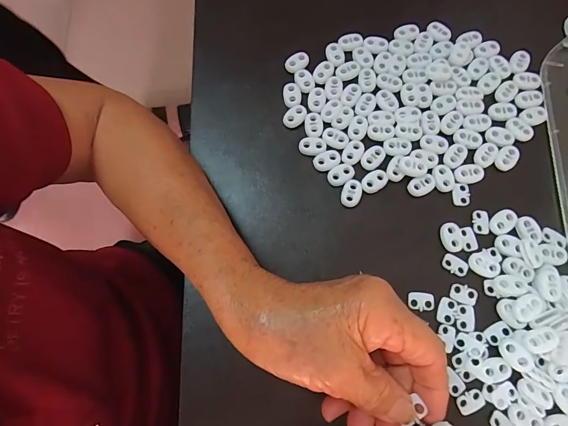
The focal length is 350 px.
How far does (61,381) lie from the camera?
0.213 m

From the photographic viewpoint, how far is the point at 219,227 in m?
0.213

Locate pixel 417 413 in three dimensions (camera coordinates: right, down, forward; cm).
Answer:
(7.2, 10.8, 19.1)

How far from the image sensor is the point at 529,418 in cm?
23.2

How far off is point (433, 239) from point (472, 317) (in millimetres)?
61

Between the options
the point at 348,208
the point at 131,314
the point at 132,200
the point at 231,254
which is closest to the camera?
the point at 231,254

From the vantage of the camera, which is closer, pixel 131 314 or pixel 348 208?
pixel 348 208

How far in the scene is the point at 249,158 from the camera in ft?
0.964

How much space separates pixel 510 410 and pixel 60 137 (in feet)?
1.150

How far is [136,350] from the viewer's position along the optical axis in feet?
1.059

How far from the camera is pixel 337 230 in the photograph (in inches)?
11.00

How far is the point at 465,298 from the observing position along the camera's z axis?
25.8 centimetres

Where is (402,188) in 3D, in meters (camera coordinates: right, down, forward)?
(0.095, -0.020, 0.284)

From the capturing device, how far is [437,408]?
18.7cm

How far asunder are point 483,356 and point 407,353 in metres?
0.106

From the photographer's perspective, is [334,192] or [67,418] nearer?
[67,418]

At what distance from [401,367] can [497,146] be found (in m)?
0.198

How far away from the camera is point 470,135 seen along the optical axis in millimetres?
289

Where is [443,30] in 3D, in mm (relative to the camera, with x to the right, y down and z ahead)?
(144, -164, 316)

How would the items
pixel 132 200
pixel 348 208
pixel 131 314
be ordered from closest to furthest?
1. pixel 132 200
2. pixel 348 208
3. pixel 131 314

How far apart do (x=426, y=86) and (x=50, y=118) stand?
0.286m

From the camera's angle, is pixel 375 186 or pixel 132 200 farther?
pixel 375 186

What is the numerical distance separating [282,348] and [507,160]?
23.8cm
